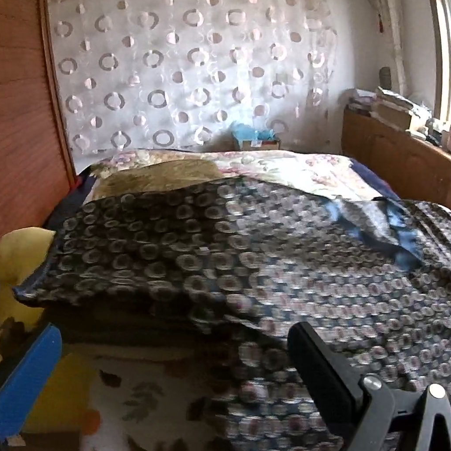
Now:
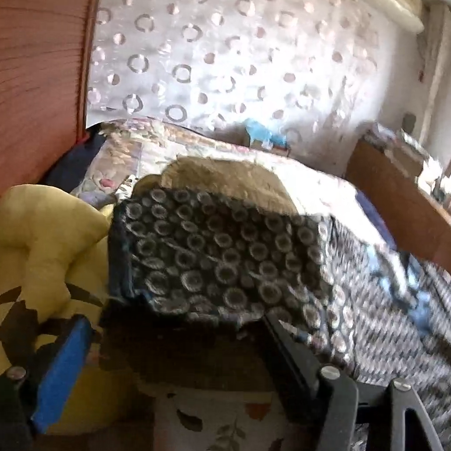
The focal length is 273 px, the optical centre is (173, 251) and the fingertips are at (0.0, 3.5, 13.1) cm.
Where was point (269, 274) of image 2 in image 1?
[168, 242]
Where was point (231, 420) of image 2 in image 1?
[150, 378]
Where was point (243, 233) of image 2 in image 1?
[151, 216]
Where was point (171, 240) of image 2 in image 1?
[93, 237]
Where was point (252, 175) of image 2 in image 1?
[180, 168]
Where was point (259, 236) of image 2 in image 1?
[163, 213]
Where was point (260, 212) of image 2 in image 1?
[162, 194]
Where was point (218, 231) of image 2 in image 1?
[133, 220]
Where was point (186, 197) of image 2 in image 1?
[111, 202]
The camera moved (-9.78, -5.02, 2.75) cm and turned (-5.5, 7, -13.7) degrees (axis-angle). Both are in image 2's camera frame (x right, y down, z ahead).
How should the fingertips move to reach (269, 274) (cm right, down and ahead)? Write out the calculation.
Same point in image 1: (168, 242)
Lens distortion: small
With the camera's turn undone = (168, 242) rotated by (5.5, -7, 13.7) degrees = (140, 211)
Shift in x = 140 - 269 = -129 px
Pixels from centre = 140 - 173 = -33 px
Depth = (focal length × move right - pixels from centre × move ahead) / shift = (273 × (-9.78) - (-33) × 2.75) / (-129) = (-2669.94 - (-90.75)) / (-129) = -2579.19 / (-129) = 20.0 cm
Right of the camera ≈ 7.3 cm
Down from the camera ≈ 1.8 cm
Offset = (right, down, depth) - fingertips = (7.3, 1.8, 20.0) - (0.0, 3.5, 13.1) = (7.3, -1.7, 6.9) cm
Between the fingers? no
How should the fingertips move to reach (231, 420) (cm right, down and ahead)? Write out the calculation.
Same point in image 1: (150, 378)
Lens distortion: too large to triangulate
Estimated depth ≈ 15.6 cm
Right of the camera ≈ 3.9 cm
Down from the camera ≈ 11.4 cm
Offset = (right, down, depth) - fingertips = (3.9, 11.4, 15.6) - (0.0, 3.5, 13.1) = (3.9, 7.9, 2.5) cm
Between the fingers? no
